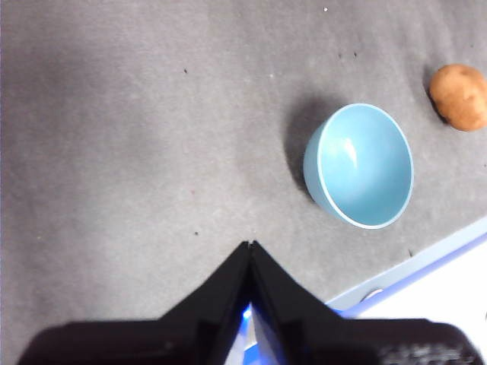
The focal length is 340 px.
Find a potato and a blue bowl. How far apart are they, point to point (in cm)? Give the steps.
Potato: at (459, 96), depth: about 43.6 cm
Blue bowl: at (360, 164), depth: about 38.6 cm
Gap across the image: about 16.6 cm
Depth gap = 43.6 - 38.6 = 5.0 cm
Total distance = sqrt(gap across the image^2 + depth gap^2) = sqrt(16.6^2 + 5.0^2) = 17.3 cm
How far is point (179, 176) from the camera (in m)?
0.303
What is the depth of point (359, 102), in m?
0.411
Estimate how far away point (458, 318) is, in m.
0.446
